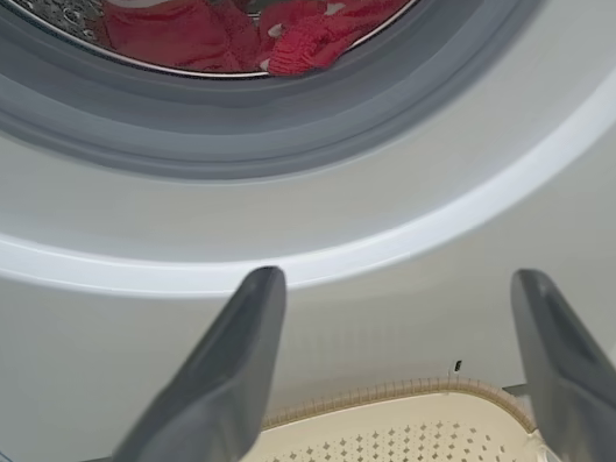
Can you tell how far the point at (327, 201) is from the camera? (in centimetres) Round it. Approximately 32 cm
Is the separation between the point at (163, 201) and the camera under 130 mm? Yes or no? No
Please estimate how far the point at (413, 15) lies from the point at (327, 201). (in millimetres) Approximately 111 mm
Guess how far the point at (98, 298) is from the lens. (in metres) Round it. Approximately 0.34 m
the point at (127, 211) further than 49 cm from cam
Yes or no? No
